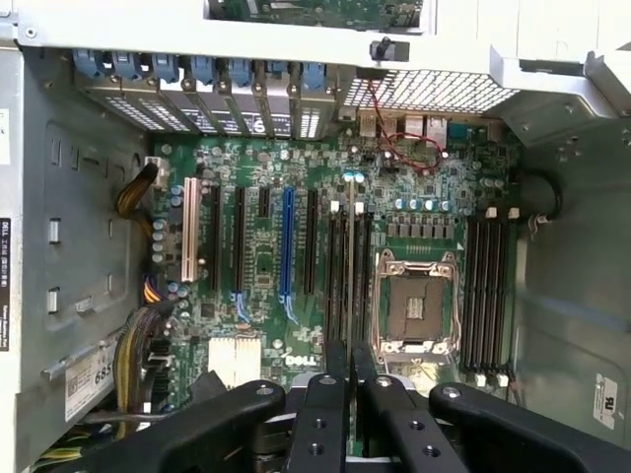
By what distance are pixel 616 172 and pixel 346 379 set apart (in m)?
0.246

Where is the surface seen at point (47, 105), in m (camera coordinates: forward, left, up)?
(0.201, 0.140, 0.071)

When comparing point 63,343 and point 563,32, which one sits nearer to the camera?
point 63,343

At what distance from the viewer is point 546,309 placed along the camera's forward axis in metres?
0.317

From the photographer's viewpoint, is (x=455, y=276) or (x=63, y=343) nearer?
(x=63, y=343)

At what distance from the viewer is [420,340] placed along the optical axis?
349 mm

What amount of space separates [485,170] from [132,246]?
312 mm

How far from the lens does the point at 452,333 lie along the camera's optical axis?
35.2 centimetres

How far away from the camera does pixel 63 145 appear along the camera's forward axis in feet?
0.709

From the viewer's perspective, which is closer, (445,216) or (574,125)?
(574,125)

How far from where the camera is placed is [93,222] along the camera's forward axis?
0.254m

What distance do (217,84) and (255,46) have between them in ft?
0.162

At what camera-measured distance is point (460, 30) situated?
1.185 ft

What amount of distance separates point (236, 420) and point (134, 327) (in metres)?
0.198

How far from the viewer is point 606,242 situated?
25.9 cm

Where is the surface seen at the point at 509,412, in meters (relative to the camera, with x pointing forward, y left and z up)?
(0.091, -0.046, -0.040)

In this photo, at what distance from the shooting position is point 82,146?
0.773 feet
